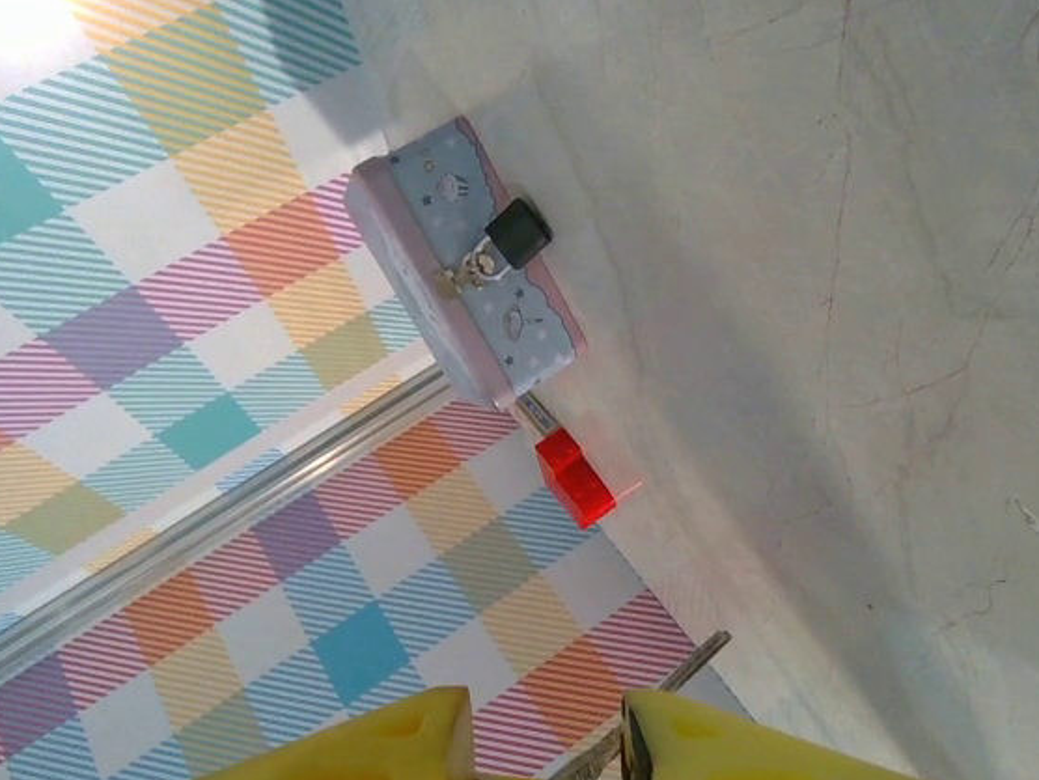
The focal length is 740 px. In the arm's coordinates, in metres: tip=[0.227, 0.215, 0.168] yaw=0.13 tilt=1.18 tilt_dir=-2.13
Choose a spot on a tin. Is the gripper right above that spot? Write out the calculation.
Tin: at (487, 293)
Going straight down, the gripper lands: right of the picture
Offset right in the picture ≈ -0.219 m
Offset up in the picture ≈ -0.305 m
Picture right, in the arm's axes = (cos(yaw), sin(yaw)) = (cos(0.13), sin(0.13)) = (0.992, 0.130)
Picture up, in the arm's axes = (-sin(yaw), cos(yaw)) = (-0.130, 0.992)
Move = offset right * picture right + offset up * picture up = -0.219 * (0.992, 0.130) + (-0.305) * (-0.130, 0.992) = (-0.178, -0.331) m
Goal = tip + move = (0.227, 0.215) + (-0.178, -0.331) = (0.049, -0.116) m
Length of the move = sqrt((-0.178)^2 + (-0.331)^2) = 0.376 m
Lined up (within 0.02 m)? 0.376 >= 0.02, so no
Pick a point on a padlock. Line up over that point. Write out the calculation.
Padlock: at (515, 236)
Going straight down, the gripper lands: right of the picture
Offset right in the picture ≈ -0.224 m
Offset up in the picture ≈ -0.269 m
Picture right, in the arm's axes = (cos(yaw), sin(yaw)) = (cos(0.13), sin(0.13)) = (0.992, 0.130)
Picture up, in the arm's axes = (-sin(yaw), cos(yaw)) = (-0.130, 0.992)
Move = offset right * picture right + offset up * picture up = -0.224 * (0.992, 0.130) + (-0.269) * (-0.130, 0.992) = (-0.187, -0.296) m
Goal = tip + move = (0.227, 0.215) + (-0.187, -0.296) = (0.040, -0.081) m
Length of the move = sqrt((-0.187)^2 + (-0.296)^2) = 0.350 m
Already lined up (within 0.02 m)? 0.350 >= 0.02, so no
